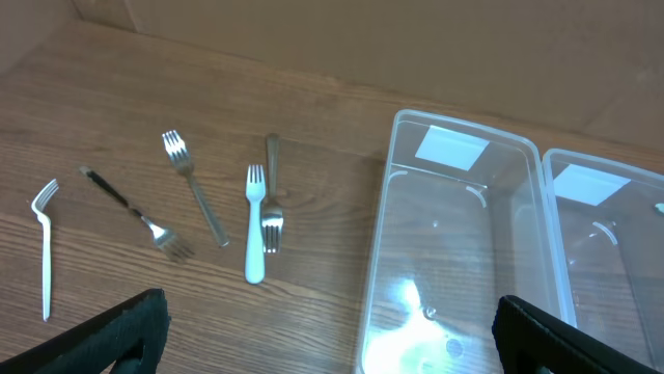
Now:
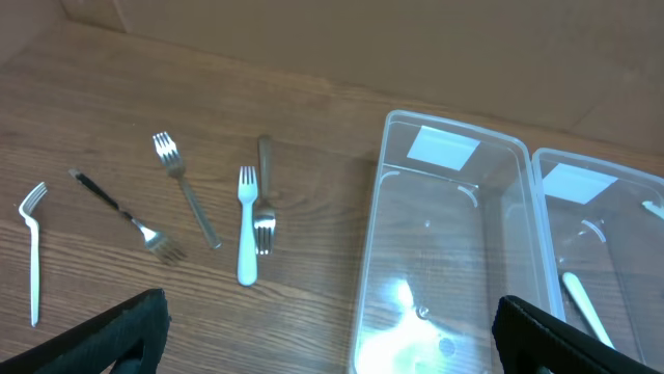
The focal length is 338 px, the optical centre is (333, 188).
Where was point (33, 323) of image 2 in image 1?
[45, 318]
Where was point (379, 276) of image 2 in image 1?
[386, 276]
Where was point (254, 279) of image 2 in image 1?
[262, 278]
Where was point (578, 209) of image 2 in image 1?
[589, 210]
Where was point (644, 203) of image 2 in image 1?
[657, 205]
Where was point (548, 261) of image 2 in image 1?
[558, 263]
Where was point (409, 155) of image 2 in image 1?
[417, 155]
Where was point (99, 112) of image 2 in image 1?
[109, 110]
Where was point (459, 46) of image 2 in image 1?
[468, 45]
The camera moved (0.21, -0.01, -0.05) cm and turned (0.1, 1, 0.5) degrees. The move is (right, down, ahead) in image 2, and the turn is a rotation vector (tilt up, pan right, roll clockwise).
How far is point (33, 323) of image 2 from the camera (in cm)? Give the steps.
Match in image 1: (45, 318)
Lens distortion: small
Corrected for the turn = (45, 318) rotated by (-0.1, -1, -0.5) degrees = (36, 323)
Shift in x = 36 - 33 = 3 px, too small to triangulate
Estimated depth ~ 33.3 cm
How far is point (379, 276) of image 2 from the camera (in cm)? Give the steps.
Match in image 1: (386, 276)
Lens distortion: small
Corrected for the turn = (386, 276) rotated by (-0.1, -1, -0.5) degrees = (381, 276)
Shift in x = 381 - 379 = 2 px, too small to triangulate
Estimated depth ~ 41.0 cm
